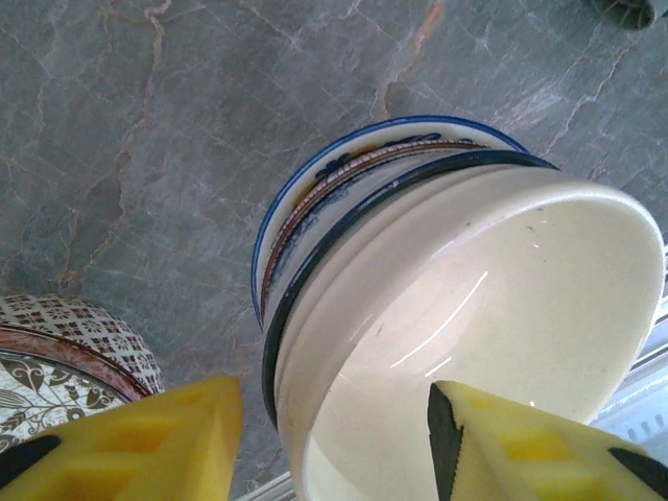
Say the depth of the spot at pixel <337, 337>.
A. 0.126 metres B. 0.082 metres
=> B. 0.082 metres
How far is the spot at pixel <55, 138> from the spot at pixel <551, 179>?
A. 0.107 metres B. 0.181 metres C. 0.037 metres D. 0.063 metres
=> B. 0.181 metres
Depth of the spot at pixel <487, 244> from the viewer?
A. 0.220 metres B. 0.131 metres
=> B. 0.131 metres
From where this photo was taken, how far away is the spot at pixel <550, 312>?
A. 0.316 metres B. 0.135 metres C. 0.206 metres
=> B. 0.135 metres
